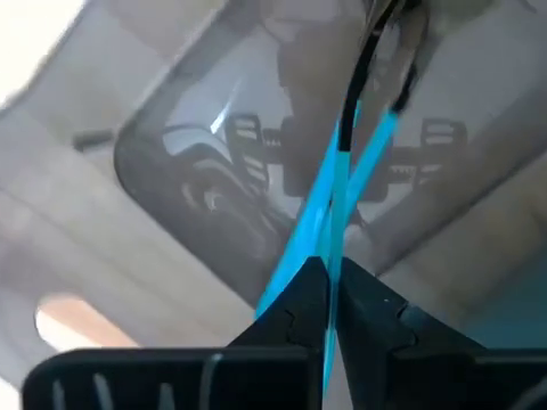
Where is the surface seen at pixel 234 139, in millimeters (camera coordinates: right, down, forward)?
(-16, -26, 150)

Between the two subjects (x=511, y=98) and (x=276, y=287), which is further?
(x=276, y=287)

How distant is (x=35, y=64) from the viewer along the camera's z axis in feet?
0.507

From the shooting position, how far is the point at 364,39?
129mm

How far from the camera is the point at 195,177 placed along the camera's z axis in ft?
0.520

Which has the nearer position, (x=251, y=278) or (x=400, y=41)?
(x=400, y=41)

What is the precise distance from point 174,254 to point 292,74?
9.5cm

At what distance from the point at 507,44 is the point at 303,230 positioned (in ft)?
0.327

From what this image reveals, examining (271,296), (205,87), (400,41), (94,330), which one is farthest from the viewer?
(94,330)

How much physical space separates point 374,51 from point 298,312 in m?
0.100

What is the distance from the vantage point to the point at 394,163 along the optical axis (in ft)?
0.460

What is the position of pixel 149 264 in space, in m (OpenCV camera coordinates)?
(-0.057, 0.028, 0.177)

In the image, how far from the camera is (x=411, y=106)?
0.132m

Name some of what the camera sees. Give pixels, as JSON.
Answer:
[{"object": "blue-handled utensil", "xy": [329, 199]}]

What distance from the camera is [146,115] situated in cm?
15.3

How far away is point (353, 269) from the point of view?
0.306 feet

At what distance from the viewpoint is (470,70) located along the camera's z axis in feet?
0.411

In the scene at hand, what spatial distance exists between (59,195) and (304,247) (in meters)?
0.113
